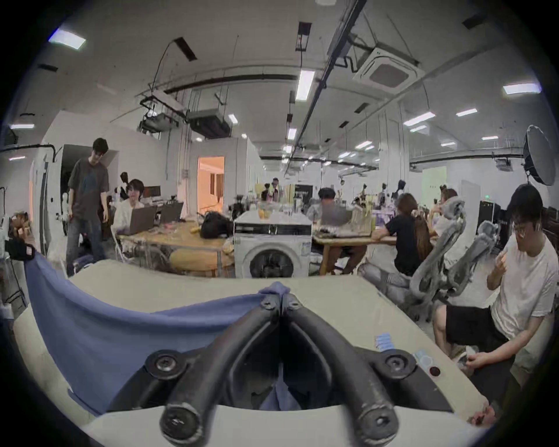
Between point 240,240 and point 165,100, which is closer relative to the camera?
point 240,240

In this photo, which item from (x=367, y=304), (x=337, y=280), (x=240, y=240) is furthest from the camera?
(x=240, y=240)

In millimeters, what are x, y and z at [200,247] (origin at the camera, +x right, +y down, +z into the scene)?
(-531, 162, 1030)

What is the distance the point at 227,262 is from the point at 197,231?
0.390 meters

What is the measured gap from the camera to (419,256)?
88.5cm

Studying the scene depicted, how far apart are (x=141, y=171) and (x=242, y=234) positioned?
16.990 ft

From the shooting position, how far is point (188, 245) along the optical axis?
1.038 metres

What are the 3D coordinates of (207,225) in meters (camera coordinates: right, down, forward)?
(-0.525, 0.009, 1.135)

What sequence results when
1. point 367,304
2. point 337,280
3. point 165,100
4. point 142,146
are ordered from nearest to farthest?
point 367,304 → point 337,280 → point 165,100 → point 142,146

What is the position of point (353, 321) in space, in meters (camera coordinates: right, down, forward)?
(0.318, 0.424, 0.591)

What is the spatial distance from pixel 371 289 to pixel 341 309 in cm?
29.8

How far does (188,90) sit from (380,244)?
4.805 meters

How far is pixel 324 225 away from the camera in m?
1.508

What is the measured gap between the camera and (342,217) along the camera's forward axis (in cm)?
147.5

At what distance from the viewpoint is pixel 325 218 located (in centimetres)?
151.9

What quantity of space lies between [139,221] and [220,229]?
678 millimetres

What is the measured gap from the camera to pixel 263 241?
118.9cm

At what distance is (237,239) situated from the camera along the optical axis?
3.879 ft

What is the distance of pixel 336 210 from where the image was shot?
1.505 m

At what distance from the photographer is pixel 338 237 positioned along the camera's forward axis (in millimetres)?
1274

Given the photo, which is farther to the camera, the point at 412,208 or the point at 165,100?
the point at 165,100

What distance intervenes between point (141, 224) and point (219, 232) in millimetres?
679

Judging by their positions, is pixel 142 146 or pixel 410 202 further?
pixel 142 146
